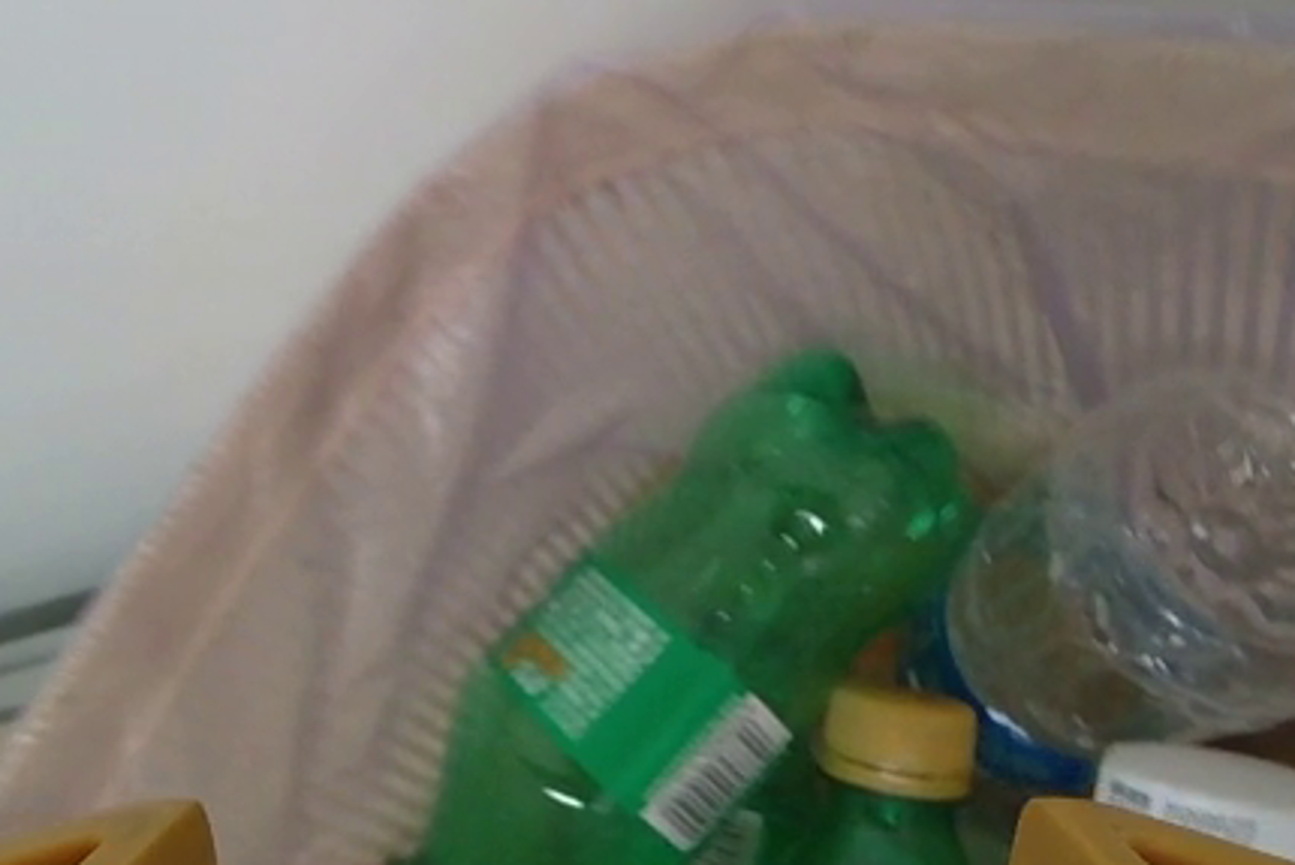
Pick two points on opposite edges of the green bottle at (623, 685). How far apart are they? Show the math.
Physical size ≈ 5.6 cm
Edge pixels: (534, 606), (746, 794)
Size in the image = √((746 - 534)² + (794 - 606)²) = 283 px
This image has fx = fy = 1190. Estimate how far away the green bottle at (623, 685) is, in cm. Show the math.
Depth = focal length · physical size / size in the image = 1190 · 5.6 / 283 = 23.5 cm
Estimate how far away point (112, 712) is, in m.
0.20
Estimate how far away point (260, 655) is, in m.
0.22
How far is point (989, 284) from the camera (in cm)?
22.8
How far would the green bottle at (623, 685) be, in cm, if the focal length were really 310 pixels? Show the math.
Depth = focal length · physical size / size in the image = 310 · 5.6 / 283 = 6.1 cm
